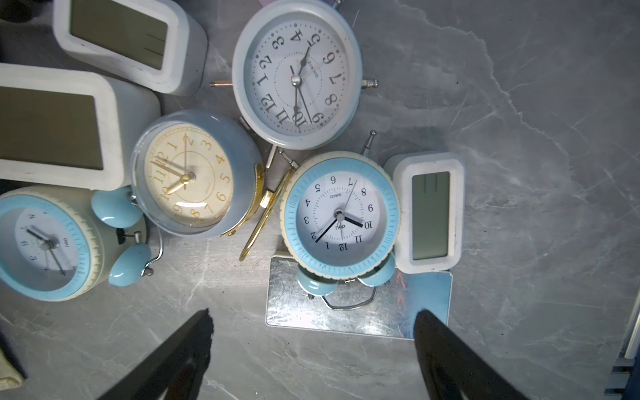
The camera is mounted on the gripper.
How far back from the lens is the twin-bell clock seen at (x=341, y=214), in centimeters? 15.1 centimeters
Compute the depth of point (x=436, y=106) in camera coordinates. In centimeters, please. 18.3 centimeters
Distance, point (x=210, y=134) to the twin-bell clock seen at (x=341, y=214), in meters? 0.097 meters
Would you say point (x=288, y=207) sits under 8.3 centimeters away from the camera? No
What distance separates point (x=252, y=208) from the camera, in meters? 0.164 meters
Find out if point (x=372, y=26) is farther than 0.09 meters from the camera Yes
